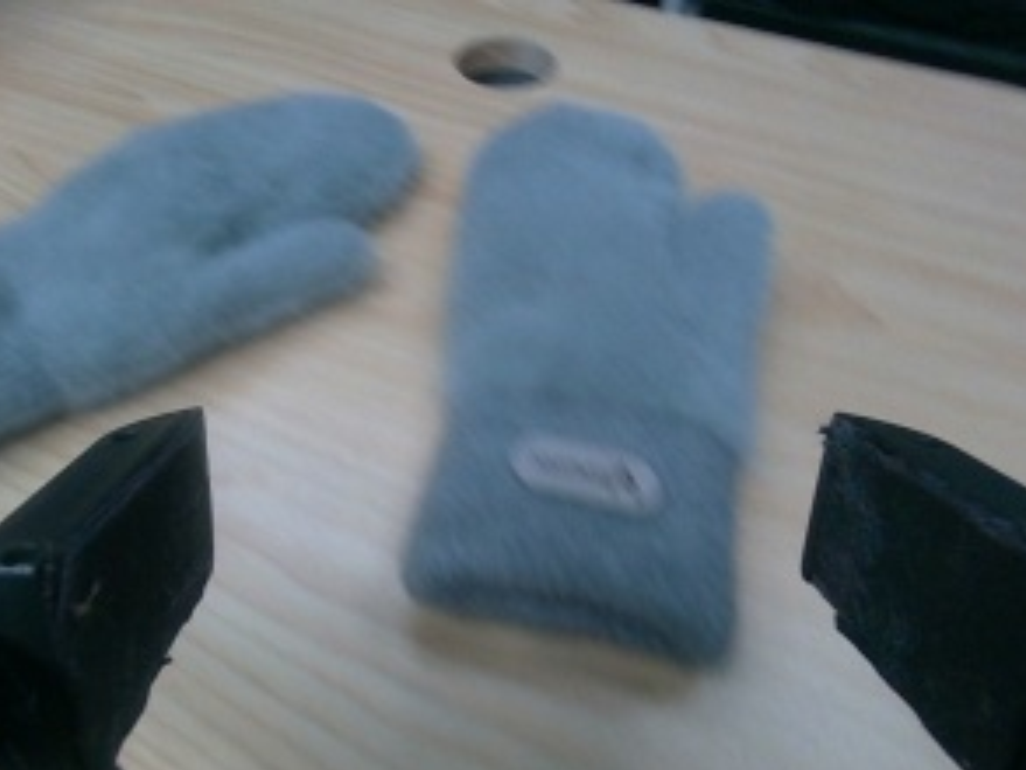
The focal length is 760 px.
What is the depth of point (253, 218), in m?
0.267
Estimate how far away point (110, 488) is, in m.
0.072
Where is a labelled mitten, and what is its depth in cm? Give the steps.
Position in the image: (604, 351)
Endpoints: (447, 355), (755, 405)
Apparent size = √((755 - 447)² + (405 - 355)²) = 312 px
Actual size ≈ 9.2 cm
Distance from the camera = focal length · actual size / apparent size = 760 · 9.2 / 312 = 22.4 cm
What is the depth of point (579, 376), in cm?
21.6
